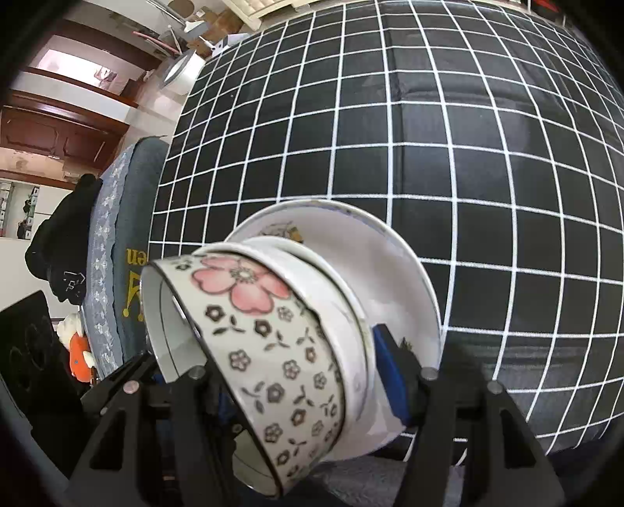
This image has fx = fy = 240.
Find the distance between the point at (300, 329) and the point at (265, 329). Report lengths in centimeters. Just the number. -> 1.3
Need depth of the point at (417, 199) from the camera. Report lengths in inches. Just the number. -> 6.4
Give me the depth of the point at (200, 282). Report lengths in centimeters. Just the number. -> 6.5
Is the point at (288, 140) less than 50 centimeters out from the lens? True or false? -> true
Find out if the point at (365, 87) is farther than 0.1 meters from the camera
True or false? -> true
